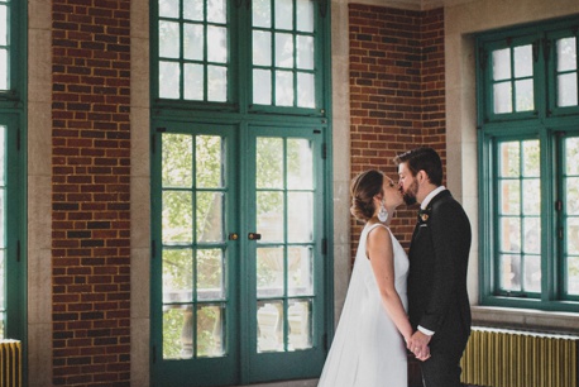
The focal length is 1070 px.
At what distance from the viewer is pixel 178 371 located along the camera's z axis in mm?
8346

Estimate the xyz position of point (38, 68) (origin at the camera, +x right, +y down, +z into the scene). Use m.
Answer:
(-1.83, -0.91, 7.65)

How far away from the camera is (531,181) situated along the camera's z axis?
9.19 m

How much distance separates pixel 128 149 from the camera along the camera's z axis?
8.07m

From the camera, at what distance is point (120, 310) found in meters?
8.01

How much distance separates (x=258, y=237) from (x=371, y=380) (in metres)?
3.79

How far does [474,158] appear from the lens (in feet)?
31.3

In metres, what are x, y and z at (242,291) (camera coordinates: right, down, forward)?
(-0.39, 0.80, 8.73)

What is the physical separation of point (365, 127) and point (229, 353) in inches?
93.3

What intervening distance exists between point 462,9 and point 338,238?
7.48 ft

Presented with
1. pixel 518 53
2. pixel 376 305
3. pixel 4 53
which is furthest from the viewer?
pixel 518 53

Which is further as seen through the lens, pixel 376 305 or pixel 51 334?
pixel 51 334

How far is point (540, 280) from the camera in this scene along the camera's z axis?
9090mm

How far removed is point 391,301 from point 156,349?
11.4 feet

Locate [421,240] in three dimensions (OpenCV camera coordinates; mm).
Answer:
(630, 228, 5263)

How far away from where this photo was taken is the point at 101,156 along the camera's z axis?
26.0ft

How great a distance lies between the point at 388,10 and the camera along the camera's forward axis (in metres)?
9.70

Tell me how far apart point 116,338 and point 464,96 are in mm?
3739

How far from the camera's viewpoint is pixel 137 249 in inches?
319

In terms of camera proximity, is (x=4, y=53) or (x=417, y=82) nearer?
(x=4, y=53)

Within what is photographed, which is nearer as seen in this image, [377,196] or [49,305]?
[377,196]

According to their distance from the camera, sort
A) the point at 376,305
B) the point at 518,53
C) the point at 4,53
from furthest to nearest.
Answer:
the point at 518,53
the point at 4,53
the point at 376,305

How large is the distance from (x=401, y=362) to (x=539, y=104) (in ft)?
14.3
